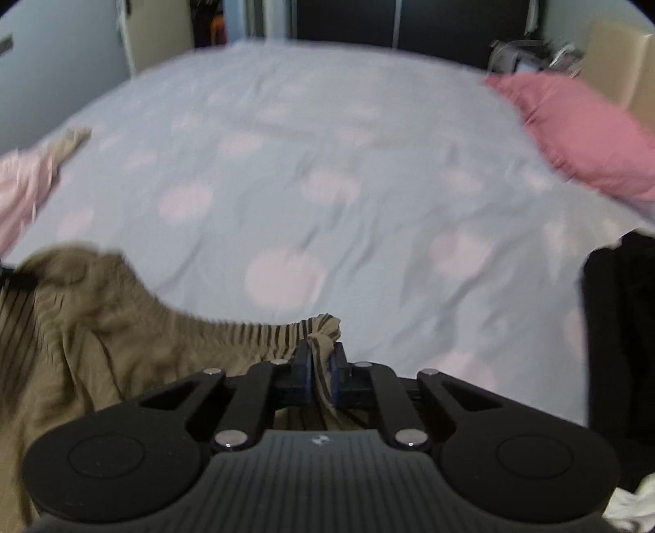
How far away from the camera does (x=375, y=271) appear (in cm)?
27.1

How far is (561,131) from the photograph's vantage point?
44.3 centimetres

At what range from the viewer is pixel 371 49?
38.89 inches

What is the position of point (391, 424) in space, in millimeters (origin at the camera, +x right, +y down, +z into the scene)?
(15, 33, 61)

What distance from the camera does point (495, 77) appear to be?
771 millimetres

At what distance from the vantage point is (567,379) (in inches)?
7.85

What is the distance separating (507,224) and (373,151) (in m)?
0.208

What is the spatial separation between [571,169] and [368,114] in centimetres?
40.5

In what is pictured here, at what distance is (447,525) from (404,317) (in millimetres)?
215

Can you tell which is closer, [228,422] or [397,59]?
[228,422]

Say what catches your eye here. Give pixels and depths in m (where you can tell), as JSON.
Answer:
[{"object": "striped cloth", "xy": [123, 328], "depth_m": 0.191}, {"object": "black garment", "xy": [622, 340]}]

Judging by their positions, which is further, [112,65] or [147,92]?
[112,65]

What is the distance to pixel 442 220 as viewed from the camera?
0.318 metres

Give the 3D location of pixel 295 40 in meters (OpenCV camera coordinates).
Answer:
(-0.207, -1.714, 1.740)

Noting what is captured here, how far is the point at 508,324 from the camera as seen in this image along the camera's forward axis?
23.6 centimetres

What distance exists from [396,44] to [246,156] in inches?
74.96

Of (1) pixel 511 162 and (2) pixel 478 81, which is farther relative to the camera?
(2) pixel 478 81

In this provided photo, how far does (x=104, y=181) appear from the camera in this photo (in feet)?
1.239
